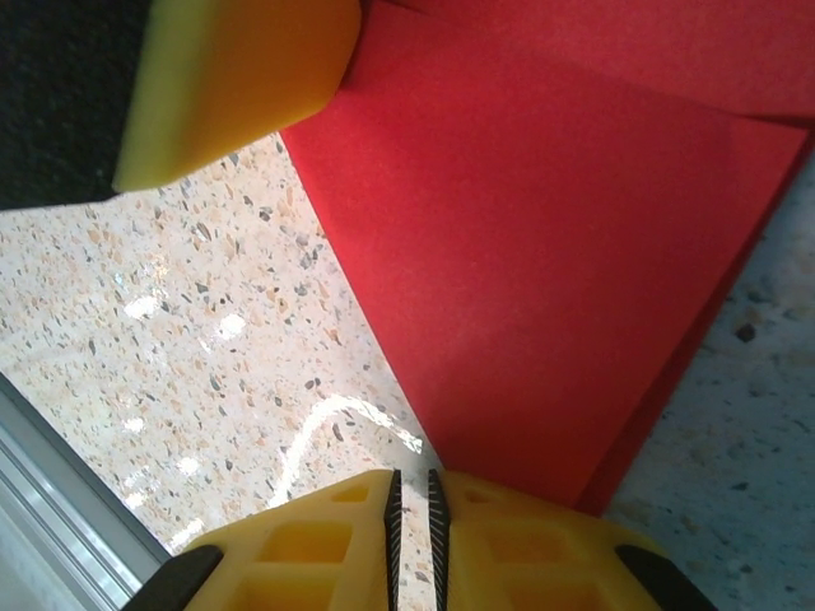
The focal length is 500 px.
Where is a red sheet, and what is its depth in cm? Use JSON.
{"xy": [536, 217], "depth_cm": 6.6}
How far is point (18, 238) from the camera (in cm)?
15.7
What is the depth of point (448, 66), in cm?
6.7
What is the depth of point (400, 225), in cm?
7.8
